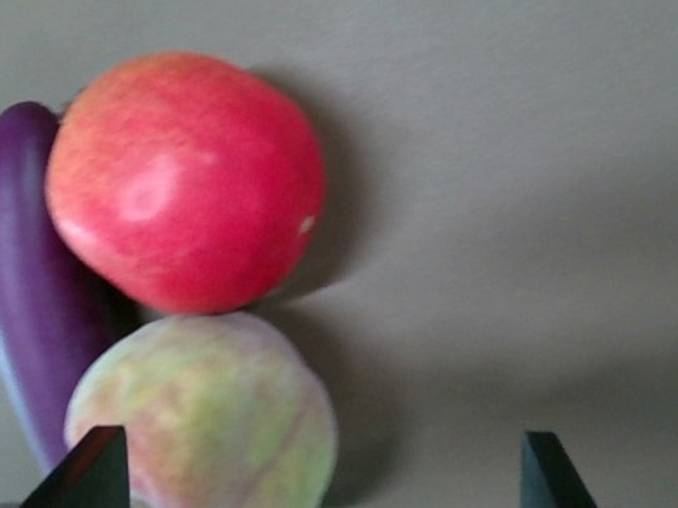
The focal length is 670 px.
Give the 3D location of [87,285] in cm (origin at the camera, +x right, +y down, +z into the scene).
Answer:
(-8.6, 1.1, 23.6)

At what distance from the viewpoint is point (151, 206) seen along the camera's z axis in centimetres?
17.6

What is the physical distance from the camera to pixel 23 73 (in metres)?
0.267

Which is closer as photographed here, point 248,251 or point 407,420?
point 248,251

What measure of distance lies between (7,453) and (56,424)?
0.082m

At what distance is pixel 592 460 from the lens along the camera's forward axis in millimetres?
219

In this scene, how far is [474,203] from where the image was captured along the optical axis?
0.722 feet

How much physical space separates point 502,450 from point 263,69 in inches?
6.12

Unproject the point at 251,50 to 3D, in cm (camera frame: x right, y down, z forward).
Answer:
(-3.1, -7.3, 23.7)

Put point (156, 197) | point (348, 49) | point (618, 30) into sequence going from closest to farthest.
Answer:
1. point (156, 197)
2. point (618, 30)
3. point (348, 49)

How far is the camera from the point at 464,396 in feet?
0.754

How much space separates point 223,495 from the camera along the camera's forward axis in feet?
0.623

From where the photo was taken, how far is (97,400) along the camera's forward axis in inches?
7.55

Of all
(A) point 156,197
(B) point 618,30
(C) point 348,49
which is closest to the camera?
(A) point 156,197

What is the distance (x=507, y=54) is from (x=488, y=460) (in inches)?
5.36

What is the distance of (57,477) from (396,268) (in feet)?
0.422

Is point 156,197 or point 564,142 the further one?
point 564,142

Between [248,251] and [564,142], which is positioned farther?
[564,142]

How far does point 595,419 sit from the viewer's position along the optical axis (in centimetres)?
21.7

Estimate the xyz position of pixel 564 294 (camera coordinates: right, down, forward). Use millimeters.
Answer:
(73, 13, 215)

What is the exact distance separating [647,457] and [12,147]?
23.4 cm

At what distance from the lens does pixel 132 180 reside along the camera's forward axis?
0.578ft

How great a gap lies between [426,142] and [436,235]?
3.2 cm
